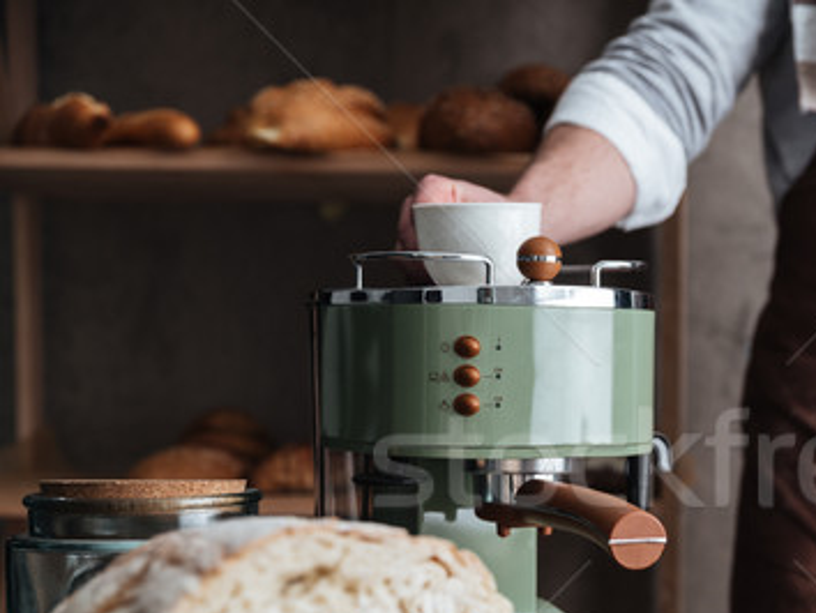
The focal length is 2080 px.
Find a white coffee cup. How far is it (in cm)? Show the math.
Location: (476, 238)
Edge pixels: (418, 243), (540, 231)
Size in pixels = sqrt((540 - 418)**2 + (243 - 231)**2) = 123 px
Actual size ~ 8.1 cm
Distance from the camera = focal length * actual size / size in pixels = 2080 * 8.1 / 123 = 137.0 cm
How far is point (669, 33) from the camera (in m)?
1.991
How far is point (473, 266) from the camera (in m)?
1.362
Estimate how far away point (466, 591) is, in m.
1.123
